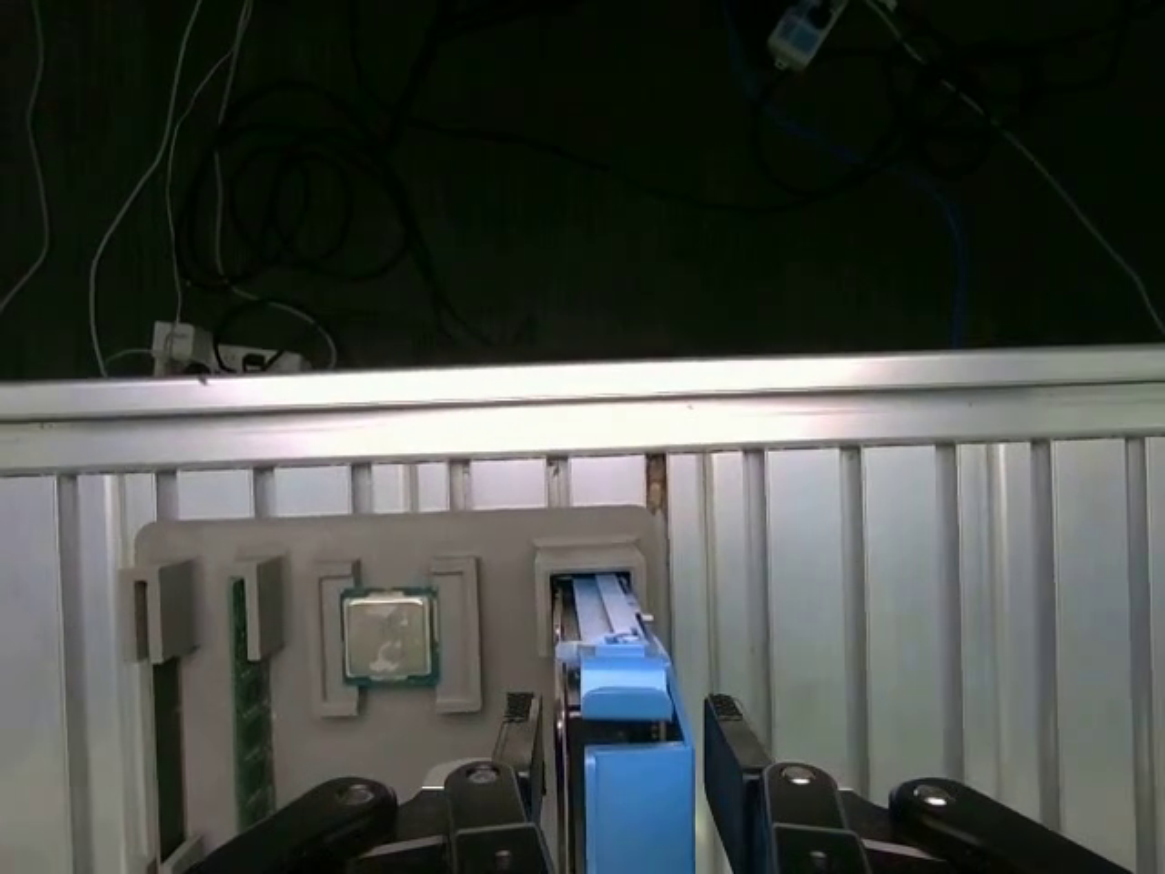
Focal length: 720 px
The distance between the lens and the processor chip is 27 cm.
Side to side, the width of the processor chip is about 3 cm.
